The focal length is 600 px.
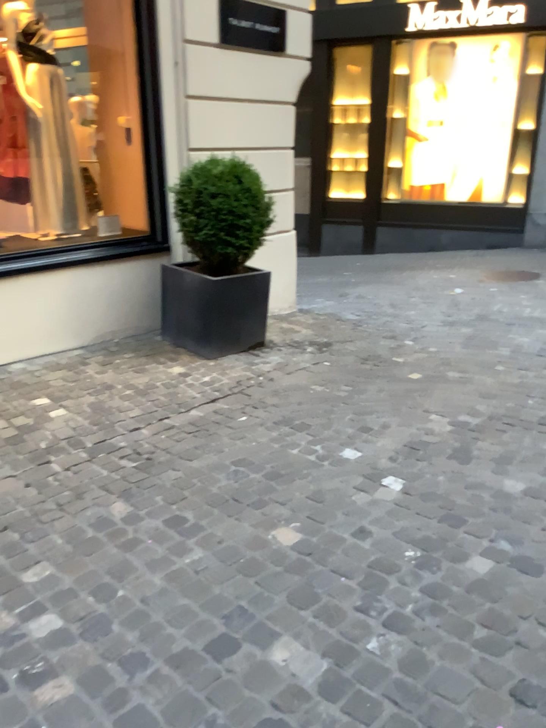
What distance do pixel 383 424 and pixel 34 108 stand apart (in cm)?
326

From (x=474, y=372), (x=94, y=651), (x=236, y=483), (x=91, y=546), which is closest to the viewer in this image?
(x=94, y=651)

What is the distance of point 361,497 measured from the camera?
2.48m

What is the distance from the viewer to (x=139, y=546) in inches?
85.8

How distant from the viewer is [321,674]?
159 centimetres

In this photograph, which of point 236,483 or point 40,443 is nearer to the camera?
point 236,483

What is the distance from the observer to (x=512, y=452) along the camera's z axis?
112 inches

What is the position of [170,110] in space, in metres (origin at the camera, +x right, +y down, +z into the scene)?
(-0.77, -1.86, 4.55)

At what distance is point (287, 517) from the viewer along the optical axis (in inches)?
92.2

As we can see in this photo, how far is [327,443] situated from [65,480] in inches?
49.3

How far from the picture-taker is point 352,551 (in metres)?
2.11

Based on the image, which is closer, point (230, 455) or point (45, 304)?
point (230, 455)

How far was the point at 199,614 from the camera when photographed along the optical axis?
5.97 ft

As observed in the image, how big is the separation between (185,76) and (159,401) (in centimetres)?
254

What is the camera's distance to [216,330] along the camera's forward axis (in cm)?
445

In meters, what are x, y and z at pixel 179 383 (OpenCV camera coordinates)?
(-0.61, 0.18, 3.92)

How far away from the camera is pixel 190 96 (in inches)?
184

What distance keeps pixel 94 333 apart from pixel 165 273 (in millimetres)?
711

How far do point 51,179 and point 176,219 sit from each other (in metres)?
0.99

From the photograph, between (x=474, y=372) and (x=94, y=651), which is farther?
(x=474, y=372)

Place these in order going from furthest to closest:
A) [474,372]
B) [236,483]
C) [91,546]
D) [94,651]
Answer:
1. [474,372]
2. [236,483]
3. [91,546]
4. [94,651]

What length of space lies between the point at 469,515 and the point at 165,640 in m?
1.24

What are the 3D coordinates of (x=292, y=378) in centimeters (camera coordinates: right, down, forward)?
(14, 15, 405)
